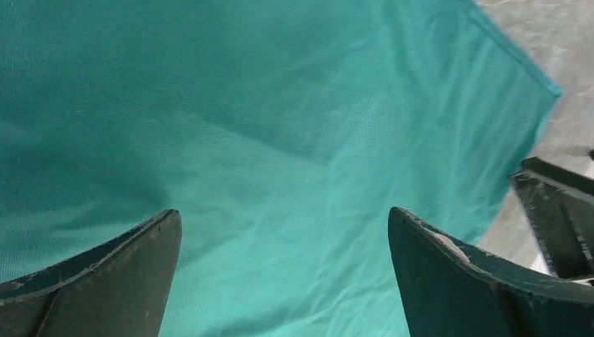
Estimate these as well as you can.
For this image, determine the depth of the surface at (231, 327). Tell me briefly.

The estimated depth of the surface at (231, 327) from the camera is 0.213 m.

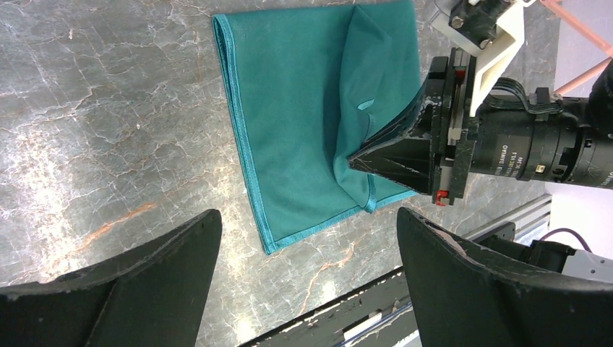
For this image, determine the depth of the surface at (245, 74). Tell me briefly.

The estimated depth of the surface at (245, 74) from the camera is 0.281 m.

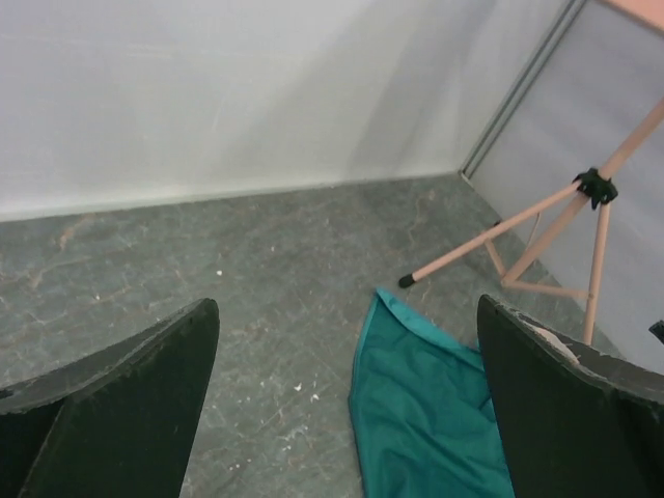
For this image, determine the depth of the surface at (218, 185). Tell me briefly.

The estimated depth of the surface at (218, 185) from the camera is 0.766 m.

